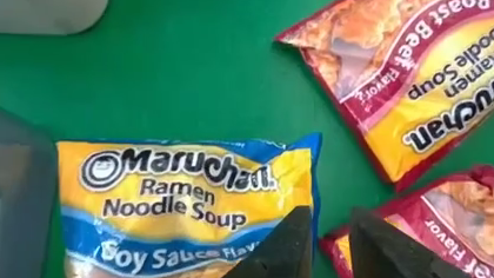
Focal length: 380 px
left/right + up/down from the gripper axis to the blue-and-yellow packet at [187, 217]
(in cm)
6.0 cm to the left, then 3.0 cm down.

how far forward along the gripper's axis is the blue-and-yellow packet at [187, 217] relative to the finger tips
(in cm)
About 5.6 cm.

